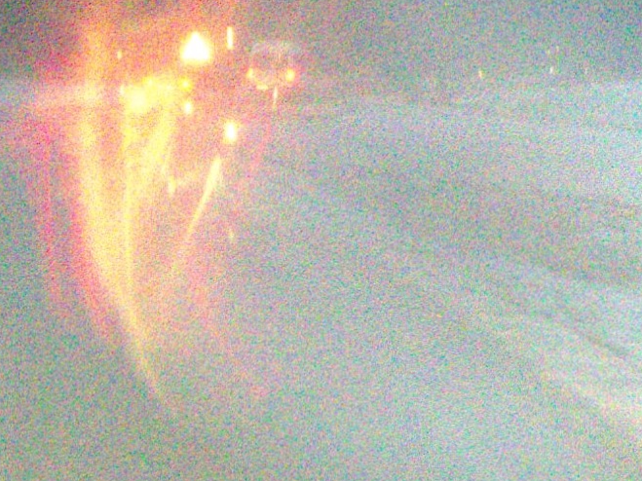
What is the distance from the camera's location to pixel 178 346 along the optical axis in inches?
729

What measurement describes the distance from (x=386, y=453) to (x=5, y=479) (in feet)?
5.38

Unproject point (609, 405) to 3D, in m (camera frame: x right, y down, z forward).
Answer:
(1.31, 0.75, 15.34)

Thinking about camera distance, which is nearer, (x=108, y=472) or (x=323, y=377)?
(x=108, y=472)

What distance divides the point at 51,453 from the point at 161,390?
257 cm

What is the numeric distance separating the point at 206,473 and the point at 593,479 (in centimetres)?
153

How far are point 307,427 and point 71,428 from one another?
1038 millimetres

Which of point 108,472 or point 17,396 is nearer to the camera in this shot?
point 108,472

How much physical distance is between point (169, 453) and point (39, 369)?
3.94 metres

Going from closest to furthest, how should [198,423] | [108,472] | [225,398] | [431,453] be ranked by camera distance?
[108,472]
[431,453]
[198,423]
[225,398]

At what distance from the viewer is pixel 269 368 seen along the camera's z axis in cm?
1790

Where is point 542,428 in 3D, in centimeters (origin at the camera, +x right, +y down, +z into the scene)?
(97, 82, 1480)

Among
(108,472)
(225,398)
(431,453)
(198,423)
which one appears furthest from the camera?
(225,398)

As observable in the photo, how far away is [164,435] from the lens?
1416 centimetres

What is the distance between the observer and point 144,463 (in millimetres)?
13337

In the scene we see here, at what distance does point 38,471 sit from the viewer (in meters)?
12.9

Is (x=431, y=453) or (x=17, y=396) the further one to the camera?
(x=17, y=396)

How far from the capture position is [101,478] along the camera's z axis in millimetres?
12393

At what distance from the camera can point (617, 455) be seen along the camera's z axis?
1384cm

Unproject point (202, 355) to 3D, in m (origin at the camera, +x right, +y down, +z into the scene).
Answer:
(-0.63, 0.61, 17.82)

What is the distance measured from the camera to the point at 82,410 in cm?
1526

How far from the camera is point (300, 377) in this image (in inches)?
648

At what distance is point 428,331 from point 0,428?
539 centimetres
